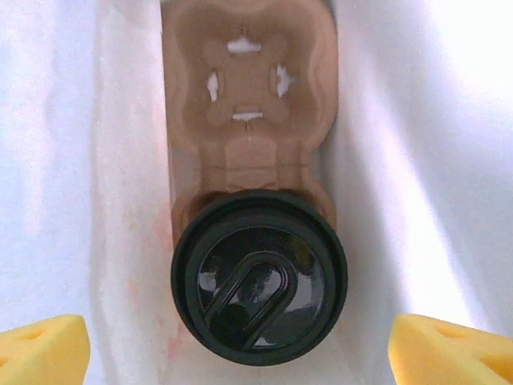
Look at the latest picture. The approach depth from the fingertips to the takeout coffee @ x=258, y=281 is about 3.2 inches.
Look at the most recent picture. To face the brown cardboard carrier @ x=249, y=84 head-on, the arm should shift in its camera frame up.
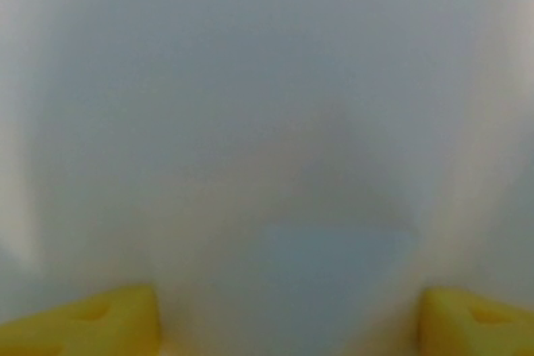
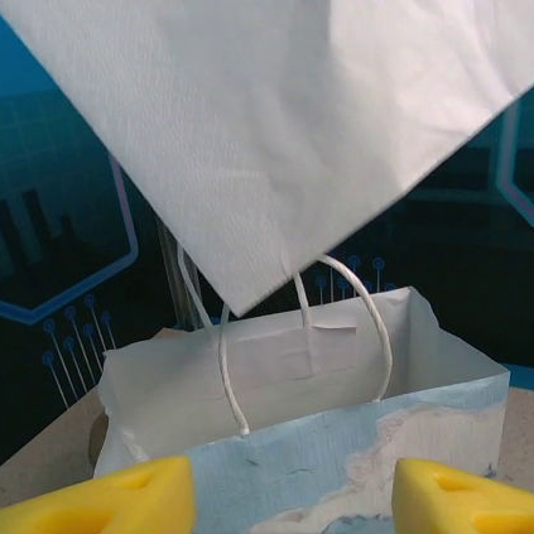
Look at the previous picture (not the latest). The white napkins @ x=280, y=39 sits 3.3 inches from the camera.
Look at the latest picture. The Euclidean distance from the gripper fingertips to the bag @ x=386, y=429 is 6.4 inches.
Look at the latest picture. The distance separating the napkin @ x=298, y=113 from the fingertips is 4.3 inches.
